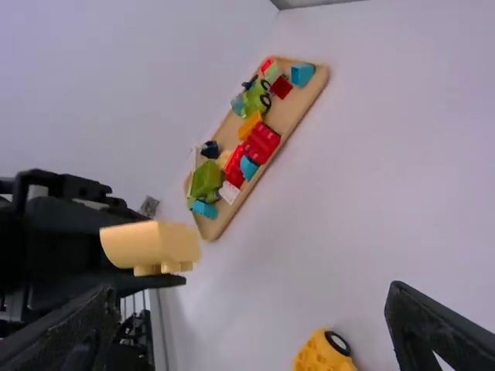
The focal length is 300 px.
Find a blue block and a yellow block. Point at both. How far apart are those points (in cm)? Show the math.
Blue block: pixel (302, 73), depth ~ 52.5 cm
Yellow block: pixel (244, 131), depth ~ 59.6 cm
Difference in the image plane ~ 13.3 cm
Depth difference = 59.6 - 52.5 = 7.1 cm
Distance = sqrt(difference in the image plane**2 + depth difference**2) = sqrt(13.3**2 + 7.1**2) = 15.1 cm
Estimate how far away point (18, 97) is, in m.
0.680
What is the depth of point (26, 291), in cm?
16.5
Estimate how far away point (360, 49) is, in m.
0.466
